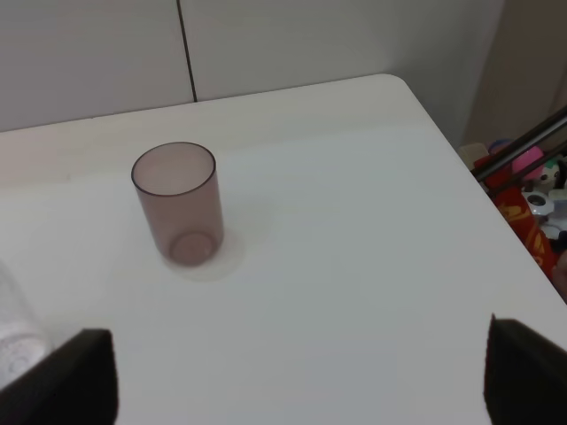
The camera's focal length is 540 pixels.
Point to the pinkish-mauve cup. (x=179, y=204)
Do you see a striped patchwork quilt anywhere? no
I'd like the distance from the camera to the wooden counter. This photo doesn't show any wooden counter.
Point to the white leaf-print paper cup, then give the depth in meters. I can't tell, because I don't see any white leaf-print paper cup.
